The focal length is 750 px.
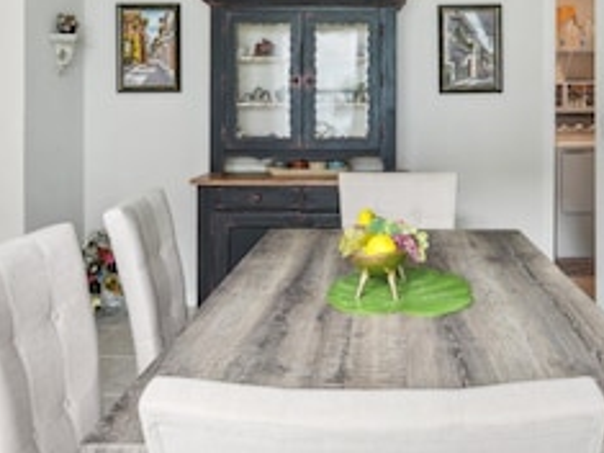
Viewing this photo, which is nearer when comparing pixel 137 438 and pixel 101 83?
pixel 137 438

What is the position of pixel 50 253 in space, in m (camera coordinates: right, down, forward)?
(-0.50, 0.04, 1.63)

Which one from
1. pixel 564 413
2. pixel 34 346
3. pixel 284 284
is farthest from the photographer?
pixel 284 284

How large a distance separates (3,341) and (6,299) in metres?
0.07

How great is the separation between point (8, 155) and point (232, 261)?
124cm

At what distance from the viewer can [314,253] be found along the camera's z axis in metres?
2.30

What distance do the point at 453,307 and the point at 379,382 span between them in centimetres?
45

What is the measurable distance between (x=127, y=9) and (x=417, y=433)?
165 inches

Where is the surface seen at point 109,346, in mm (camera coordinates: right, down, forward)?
(-904, 544, 3898)

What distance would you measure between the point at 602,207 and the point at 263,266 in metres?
1.76

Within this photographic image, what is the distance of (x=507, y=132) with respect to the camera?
4359 millimetres

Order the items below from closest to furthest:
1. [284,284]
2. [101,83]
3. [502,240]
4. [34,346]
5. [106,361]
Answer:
[34,346]
[284,284]
[502,240]
[106,361]
[101,83]

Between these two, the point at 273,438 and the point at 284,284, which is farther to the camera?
the point at 284,284

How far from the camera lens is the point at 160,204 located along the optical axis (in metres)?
2.32

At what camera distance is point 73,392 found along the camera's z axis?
5.38 feet

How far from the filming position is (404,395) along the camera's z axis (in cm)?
73

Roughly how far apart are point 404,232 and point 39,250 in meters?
0.79

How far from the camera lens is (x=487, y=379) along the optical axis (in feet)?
4.10

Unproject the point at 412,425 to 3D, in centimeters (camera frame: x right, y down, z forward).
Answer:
(10, 18, 72)

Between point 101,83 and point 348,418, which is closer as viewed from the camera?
point 348,418

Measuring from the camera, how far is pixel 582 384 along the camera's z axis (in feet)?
2.41

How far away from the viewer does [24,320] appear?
148cm

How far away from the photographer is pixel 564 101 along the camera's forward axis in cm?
555
